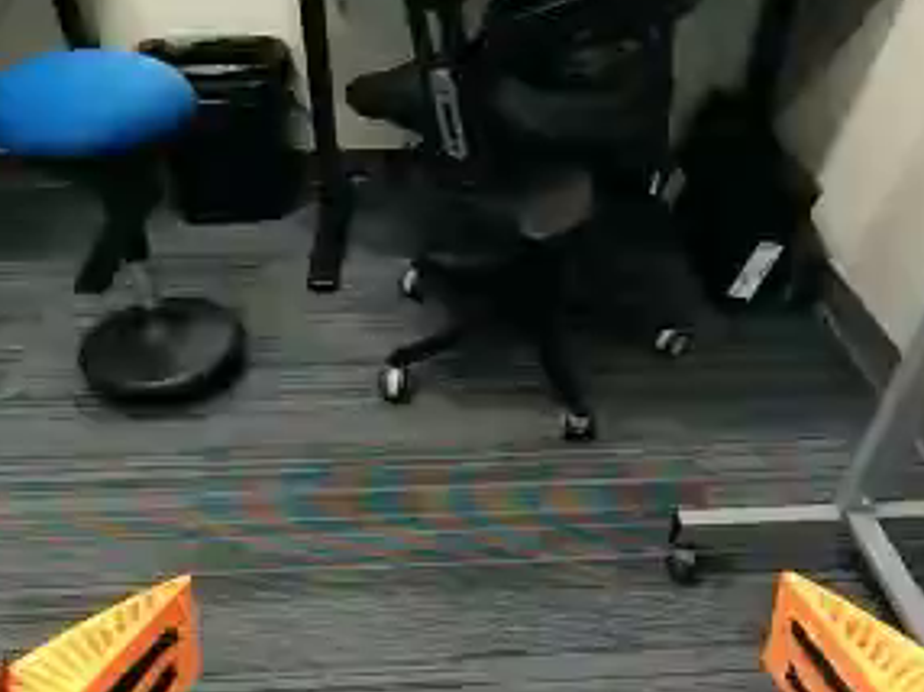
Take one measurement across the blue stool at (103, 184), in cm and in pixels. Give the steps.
Actual size ≈ 60.5 cm
Edges: (76, 51), (149, 403)
Size in pixels = √((149 − 76)² + (403 − 51)²) = 359 px
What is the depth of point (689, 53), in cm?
200.0
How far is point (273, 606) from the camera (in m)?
1.18
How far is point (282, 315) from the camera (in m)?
1.77
